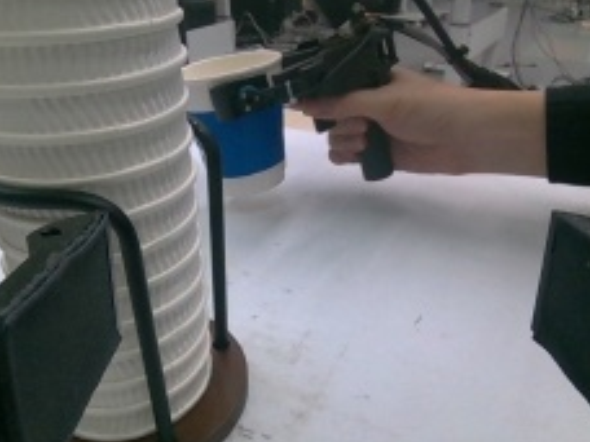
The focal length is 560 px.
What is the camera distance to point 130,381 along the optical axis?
0.215m

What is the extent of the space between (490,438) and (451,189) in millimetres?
265

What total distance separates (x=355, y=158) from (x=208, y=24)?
8.473 feet

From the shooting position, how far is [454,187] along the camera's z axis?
482 mm

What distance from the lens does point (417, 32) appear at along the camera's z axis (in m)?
0.398

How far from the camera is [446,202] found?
45.5 centimetres

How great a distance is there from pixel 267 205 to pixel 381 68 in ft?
0.452

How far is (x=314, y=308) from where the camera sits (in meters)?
0.331

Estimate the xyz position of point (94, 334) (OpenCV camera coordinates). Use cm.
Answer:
(-3.3, 1.9, 9.0)

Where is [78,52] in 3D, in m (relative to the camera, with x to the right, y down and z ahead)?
(-0.062, -0.048, 0.160)

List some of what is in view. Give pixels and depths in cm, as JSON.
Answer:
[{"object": "held cup", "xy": [252, 148], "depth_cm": 40.2}]

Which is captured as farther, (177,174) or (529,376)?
(529,376)

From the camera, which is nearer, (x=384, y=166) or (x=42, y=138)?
(x=42, y=138)

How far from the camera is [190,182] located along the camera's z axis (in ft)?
0.681

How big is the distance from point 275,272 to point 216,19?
2.816 meters

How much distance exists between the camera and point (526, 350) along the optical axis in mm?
300

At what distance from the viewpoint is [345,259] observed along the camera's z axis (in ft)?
1.239

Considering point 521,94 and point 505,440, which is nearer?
point 505,440
